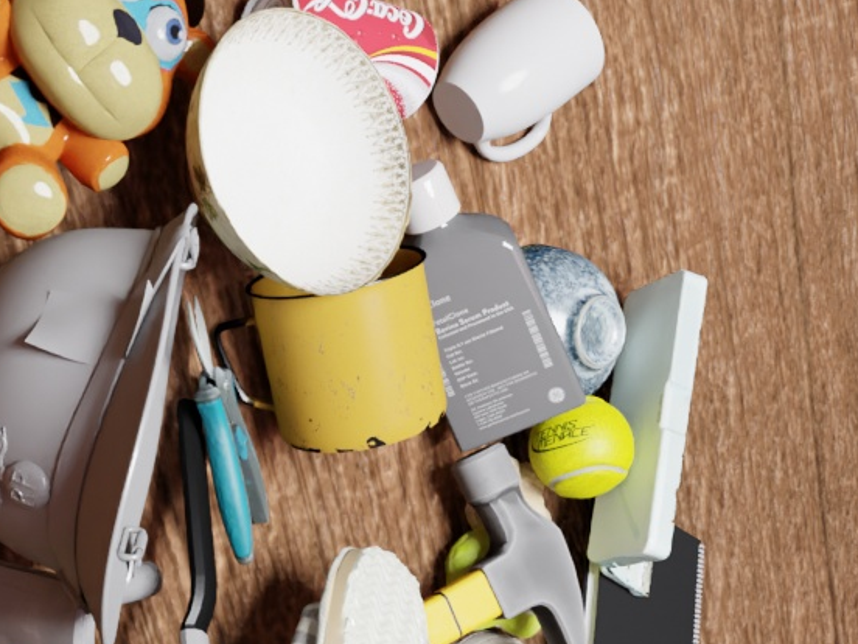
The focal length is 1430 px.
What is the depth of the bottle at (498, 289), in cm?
86.1
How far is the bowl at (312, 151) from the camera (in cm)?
73.8
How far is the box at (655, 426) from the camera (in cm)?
96.0
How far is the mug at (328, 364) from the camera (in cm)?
80.3
